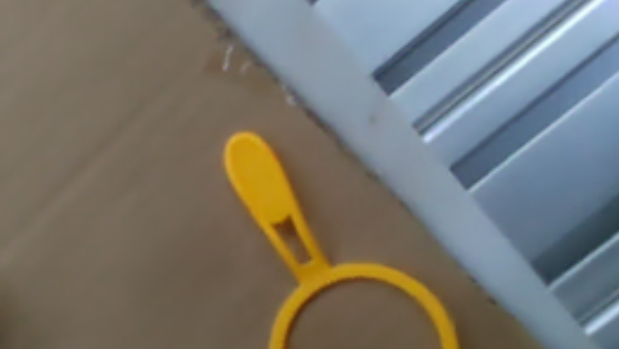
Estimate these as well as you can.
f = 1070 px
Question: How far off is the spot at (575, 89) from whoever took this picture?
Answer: 0.345m

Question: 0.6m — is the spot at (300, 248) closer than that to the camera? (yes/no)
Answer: yes

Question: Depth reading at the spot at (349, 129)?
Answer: 0.350m

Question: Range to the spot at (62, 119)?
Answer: 0.354m

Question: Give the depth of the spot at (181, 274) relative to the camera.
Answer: 0.349m

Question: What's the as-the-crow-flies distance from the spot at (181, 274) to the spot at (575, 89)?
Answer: 0.140m

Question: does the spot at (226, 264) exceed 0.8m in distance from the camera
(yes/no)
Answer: no

